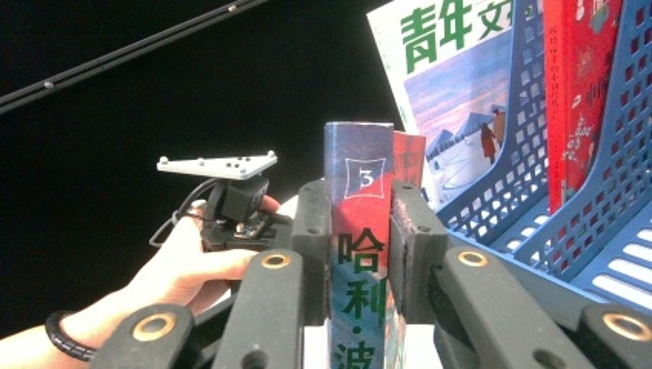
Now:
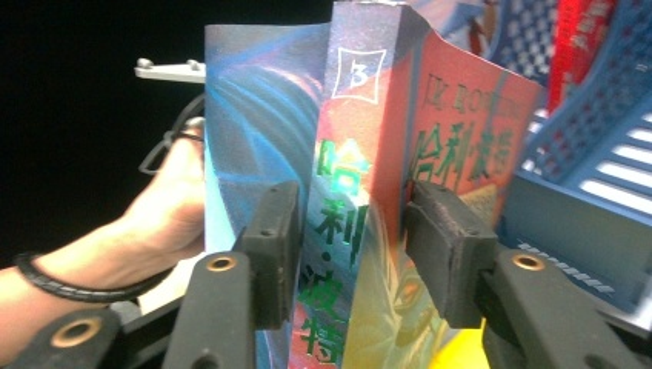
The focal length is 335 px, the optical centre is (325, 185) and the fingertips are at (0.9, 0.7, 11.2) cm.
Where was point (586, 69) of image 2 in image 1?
[584, 177]
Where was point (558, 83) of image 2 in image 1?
[558, 189]
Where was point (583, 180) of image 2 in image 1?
[596, 277]
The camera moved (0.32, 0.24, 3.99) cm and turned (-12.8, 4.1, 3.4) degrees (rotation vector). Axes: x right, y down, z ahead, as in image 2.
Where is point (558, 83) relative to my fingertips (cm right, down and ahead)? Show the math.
In image 1: (558, 189)
Lens distortion: small
Corrected for the turn = (558, 189) rotated by (12.8, -4.1, -3.4) degrees = (527, 102)
Shift in x = 527 − 558 = -31 px
Pixels from centre = 527 − 325 = 202 px
Depth = (focal length × move right − pixels from centre × move ahead) ÷ shift = (335 × 0.32 − 202 × 3.99) ÷ (-31) = (107.2 − 805.98) ÷ (-31) = -698.78 ÷ (-31) = 22.5 cm
Right of the camera ≈ 15.8 cm
Down from the camera ≈ -6.9 cm
From the fingertips = (right, down, depth) − fingertips = (15.8, -6.9, 22.5) − (0.9, 0.7, 11.2) = (14.9, -7.6, 11.3) cm
Between the fingers? no
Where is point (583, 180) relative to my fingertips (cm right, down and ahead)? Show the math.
In image 1: (596, 277)
Lens distortion: small
Corrected for the turn = (596, 277) rotated by (12.8, -4.1, -3.4) degrees = (554, 183)
Shift in x = 554 − 583 = -29 px
Pixels from centre = 554 − 325 = 229 px
Depth = (focal length × move right − pixels from centre × move ahead) ÷ shift = (335 × 0.32 − 229 × 3.99) ÷ (-29) = (107.2 − 913.71) ÷ (-29) = -806.51 ÷ (-29) = 27.8 cm
Right of the camera ≈ 21.6 cm
Down from the camera ≈ -0.4 cm
From the fingertips = (right, down, depth) − fingertips = (21.6, -0.4, 27.8) − (0.9, 0.7, 11.2) = (20.7, -1.1, 16.6) cm
Between the fingers? no
